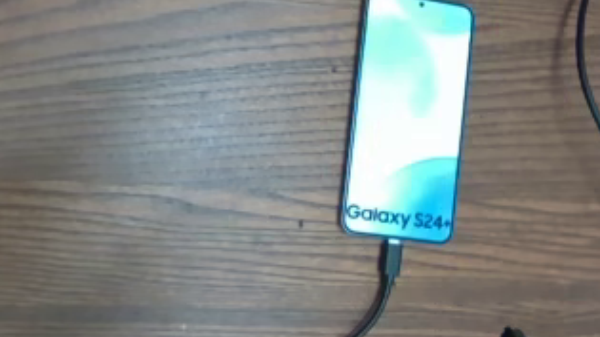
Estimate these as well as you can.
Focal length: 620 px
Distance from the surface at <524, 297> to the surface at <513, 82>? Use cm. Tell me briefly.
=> approx 14.5 cm
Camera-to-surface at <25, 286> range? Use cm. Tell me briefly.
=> Looks like 34.5 cm.
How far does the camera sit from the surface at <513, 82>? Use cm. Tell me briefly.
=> The depth is 44.7 cm.
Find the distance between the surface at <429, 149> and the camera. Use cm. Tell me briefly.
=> I'd say 41.7 cm.
